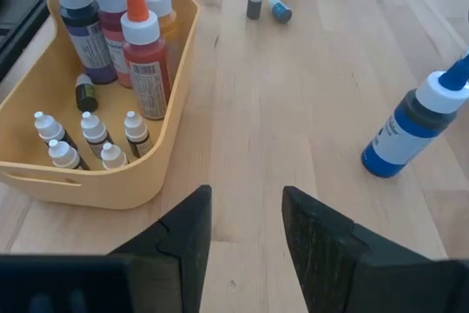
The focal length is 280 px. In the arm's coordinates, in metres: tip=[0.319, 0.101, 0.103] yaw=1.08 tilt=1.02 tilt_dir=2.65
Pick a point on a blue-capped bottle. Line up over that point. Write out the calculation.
Blue-capped bottle: at (425, 113)
Going straight down, the gripper lands at: (238, 278)
Error right in the picture ≈ 0.126 m
Error up in the picture ≈ 0.088 m
Picture right, in the arm's axes = (cos(yaw), sin(yaw)) = (cos(1.08), sin(1.08)) = (0.471, 0.882)
Picture up, in the arm's axes = (-sin(yaw), cos(yaw)) = (-0.882, 0.471)
Move = error right · picture right + error up · picture up = 0.126 · (0.471, 0.882) + 0.088 · (-0.882, 0.471) = (-0.018, 0.153) m
Goal = tip + move = (0.319, 0.101) + (-0.018, 0.153) = (0.301, 0.254) m
Distance to move = √((-0.018)² + 0.153²) = 0.154 m
Already lined up (within 0.02 m)? 0.154 ≥ 0.02, so no
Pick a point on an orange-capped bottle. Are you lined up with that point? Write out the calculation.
Orange-capped bottle: at (145, 47)
Going straight down, the gripper lands at: (238, 278)
Error right in the picture ≈ -0.070 m
Error up in the picture ≈ 0.139 m
Picture right, in the arm's axes = (cos(yaw), sin(yaw)) = (cos(1.08), sin(1.08)) = (0.471, 0.882)
Picture up, in the arm's axes = (-sin(yaw), cos(yaw)) = (-0.882, 0.471)
Move = error right · picture right + error up · picture up = -0.070 · (0.471, 0.882) + 0.139 · (-0.882, 0.471) = (-0.156, 0.004) m
Goal = tip + move = (0.319, 0.101) + (-0.156, 0.004) = (0.163, 0.105) m
Distance to move = √((-0.156)² + 0.004²) = 0.156 m
Lined up (within 0.02 m)? 0.156 ≥ 0.02, so no
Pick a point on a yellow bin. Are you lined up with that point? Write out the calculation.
Yellow bin: at (2, 149)
Going straight down, the gripper lands at: (238, 278)
Error right in the picture ≈ -0.176 m
Error up in the picture ≈ 0.078 m
Picture right, in the arm's axes = (cos(yaw), sin(yaw)) = (cos(1.08), sin(1.08)) = (0.471, 0.882)
Picture up, in the arm's axes = (-sin(yaw), cos(yaw)) = (-0.882, 0.471)
Move = error right · picture right + error up · picture up = -0.176 · (0.471, 0.882) + 0.078 · (-0.882, 0.471) = (-0.152, -0.118) m
Goal = tip + move = (0.319, 0.101) + (-0.152, -0.118) = (0.167, -0.017) m
Distance to move = √((-0.152)² + (-0.118)²) = 0.192 m
Lined up (within 0.02 m)? 0.192 ≥ 0.02, so no
